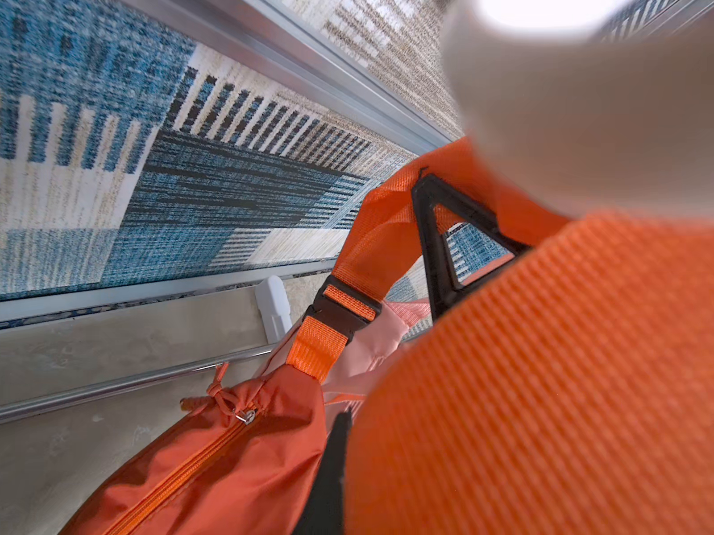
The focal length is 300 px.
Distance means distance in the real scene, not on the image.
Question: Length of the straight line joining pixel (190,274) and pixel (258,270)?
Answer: About 120mm.

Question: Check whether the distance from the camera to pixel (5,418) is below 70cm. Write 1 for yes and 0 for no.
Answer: 1

